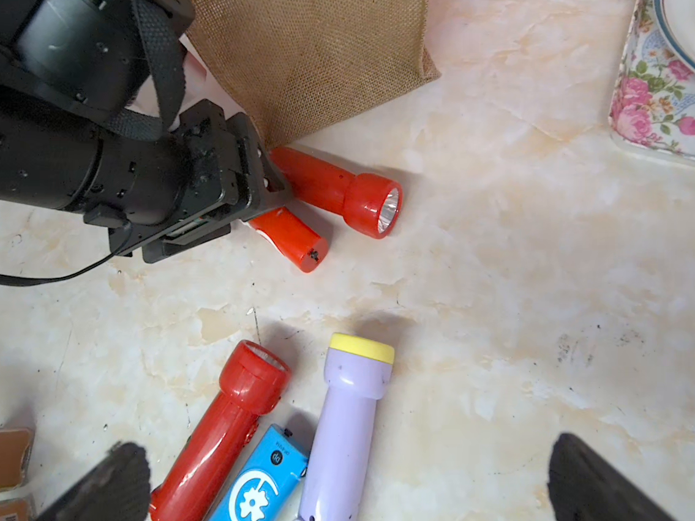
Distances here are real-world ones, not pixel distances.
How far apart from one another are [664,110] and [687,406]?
8.13 inches

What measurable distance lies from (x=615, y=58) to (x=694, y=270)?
180mm

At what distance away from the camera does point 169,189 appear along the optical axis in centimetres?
24.0

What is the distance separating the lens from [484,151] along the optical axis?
0.346 meters

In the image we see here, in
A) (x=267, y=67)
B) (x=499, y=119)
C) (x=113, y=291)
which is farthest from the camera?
(x=113, y=291)

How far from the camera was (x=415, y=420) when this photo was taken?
296 mm

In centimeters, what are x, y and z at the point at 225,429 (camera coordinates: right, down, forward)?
(-8.4, 10.6, 28.9)

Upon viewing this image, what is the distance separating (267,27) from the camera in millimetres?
289

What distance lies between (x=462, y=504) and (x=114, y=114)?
11.36 inches

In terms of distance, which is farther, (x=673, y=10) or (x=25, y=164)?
(x=673, y=10)

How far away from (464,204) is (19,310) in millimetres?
429

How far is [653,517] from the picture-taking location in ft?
0.237

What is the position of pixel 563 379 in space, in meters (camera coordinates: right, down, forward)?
(0.145, 0.073, 0.283)

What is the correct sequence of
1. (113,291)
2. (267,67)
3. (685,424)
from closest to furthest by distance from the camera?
1. (685,424)
2. (267,67)
3. (113,291)

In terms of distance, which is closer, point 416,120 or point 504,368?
point 504,368

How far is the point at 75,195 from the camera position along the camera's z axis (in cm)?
19.7

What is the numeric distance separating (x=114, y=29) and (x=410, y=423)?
27.1cm

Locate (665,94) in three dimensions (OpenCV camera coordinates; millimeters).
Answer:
(256, -125, 321)

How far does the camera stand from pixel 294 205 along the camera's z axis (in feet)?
1.218

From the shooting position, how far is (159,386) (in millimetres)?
347

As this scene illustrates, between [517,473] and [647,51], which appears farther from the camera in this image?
[647,51]

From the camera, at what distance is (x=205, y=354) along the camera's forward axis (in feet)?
1.138

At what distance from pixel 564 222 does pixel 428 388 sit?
15.6 cm
